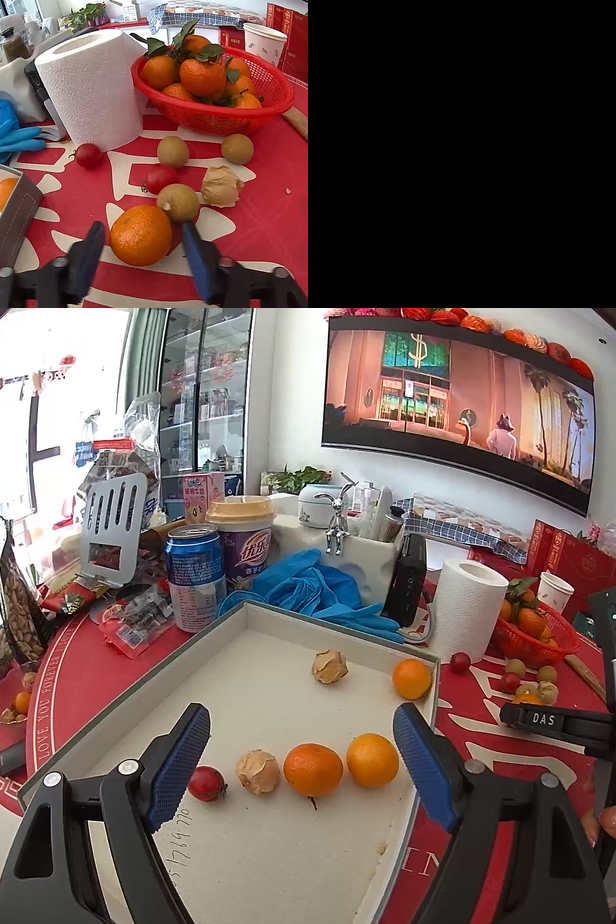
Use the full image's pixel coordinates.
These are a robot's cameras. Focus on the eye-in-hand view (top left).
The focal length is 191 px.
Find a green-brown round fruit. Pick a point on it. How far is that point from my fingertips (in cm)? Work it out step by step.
Where the fingertips would meet: pixel (144, 228), depth ≈ 12.9 cm
Green-brown round fruit: pixel (178, 202), depth ≈ 11.3 cm
Ahead = object depth − fingertip depth = 11.3 − 12.9 = -1.6 cm
Right of the fingertips ≈ 2.0 cm
Down from the fingertips ≈ -2.1 cm
Straight-line distance = √(ahead² + right² + down²) = √((-1.6)² + 2.0² + (-2.1)²) = 3.3 cm
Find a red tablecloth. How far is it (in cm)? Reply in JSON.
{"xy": [280, 227], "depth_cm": 11.2}
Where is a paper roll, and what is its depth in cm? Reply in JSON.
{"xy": [91, 88], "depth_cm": 12.6}
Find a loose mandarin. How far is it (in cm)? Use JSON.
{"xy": [141, 235], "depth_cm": 9.7}
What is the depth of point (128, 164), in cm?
16.6
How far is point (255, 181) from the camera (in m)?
0.138
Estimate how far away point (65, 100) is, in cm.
13.0
